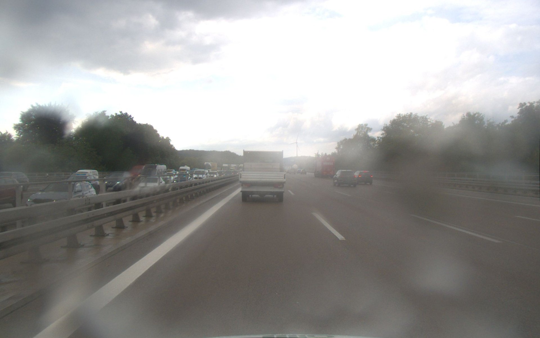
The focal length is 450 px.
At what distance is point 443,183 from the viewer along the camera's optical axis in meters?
46.3

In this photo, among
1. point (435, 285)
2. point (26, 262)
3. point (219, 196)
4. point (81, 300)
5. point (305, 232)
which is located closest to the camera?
point (81, 300)

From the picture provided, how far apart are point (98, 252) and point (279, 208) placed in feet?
35.9

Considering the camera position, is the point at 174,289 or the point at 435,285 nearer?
the point at 174,289

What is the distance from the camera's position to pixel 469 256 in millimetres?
8238

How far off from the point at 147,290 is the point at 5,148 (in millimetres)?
86508

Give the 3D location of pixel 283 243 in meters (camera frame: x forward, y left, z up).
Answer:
(9.42, -0.20, -1.53)

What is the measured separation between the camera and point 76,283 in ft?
19.6

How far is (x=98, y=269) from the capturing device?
6812 mm

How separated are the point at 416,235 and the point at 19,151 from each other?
77534mm

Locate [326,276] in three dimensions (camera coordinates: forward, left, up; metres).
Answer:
(6.55, -0.75, -1.51)

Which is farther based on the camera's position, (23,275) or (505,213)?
(505,213)

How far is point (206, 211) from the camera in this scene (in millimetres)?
16212

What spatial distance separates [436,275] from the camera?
6797 millimetres

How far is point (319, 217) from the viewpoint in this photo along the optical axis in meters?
14.6

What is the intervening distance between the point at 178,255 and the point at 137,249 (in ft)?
3.32

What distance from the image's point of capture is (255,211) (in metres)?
16.7

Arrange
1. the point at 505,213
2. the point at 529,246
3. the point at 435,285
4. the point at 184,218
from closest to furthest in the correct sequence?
the point at 435,285 < the point at 529,246 < the point at 184,218 < the point at 505,213

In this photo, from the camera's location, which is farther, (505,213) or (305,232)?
(505,213)

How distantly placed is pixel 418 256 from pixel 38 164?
267ft

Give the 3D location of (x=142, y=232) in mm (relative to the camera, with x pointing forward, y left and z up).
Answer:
(10195, 2967, -1416)

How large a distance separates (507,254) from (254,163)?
13.3 metres

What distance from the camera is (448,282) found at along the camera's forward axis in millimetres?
6263
